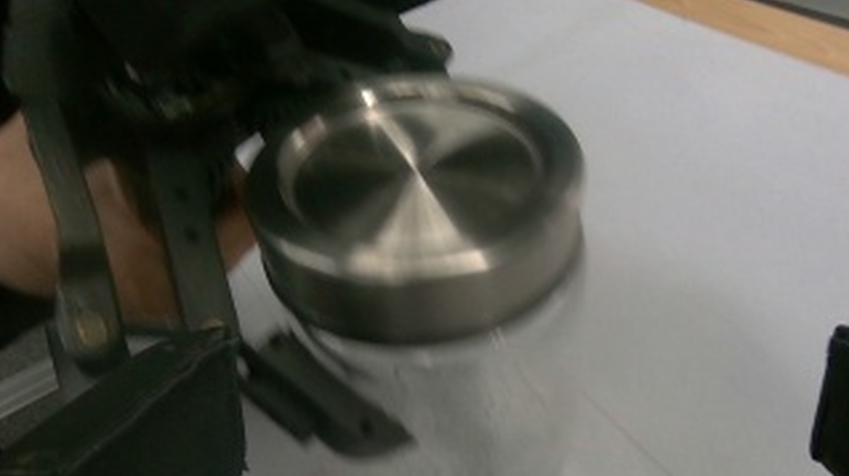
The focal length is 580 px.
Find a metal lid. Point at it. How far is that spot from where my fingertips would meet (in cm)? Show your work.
Where the fingertips would meet: at (518, 344), depth ~ 11.2 cm
Metal lid: at (413, 192), depth ~ 11.2 cm
Forward = object depth - fingertip depth = 11.2 - 11.2 = 0.0 cm
Right of the fingertips ~ -2.0 cm
Down from the fingertips ~ -2.9 cm
Straight-line distance = sqrt(forward**2 + right**2 + down**2) = sqrt(0.0**2 + (-2.0)**2 + (-2.9)**2) = 3.5 cm
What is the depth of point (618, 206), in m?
0.33
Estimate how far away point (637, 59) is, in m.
0.44
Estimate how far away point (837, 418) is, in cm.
8.6
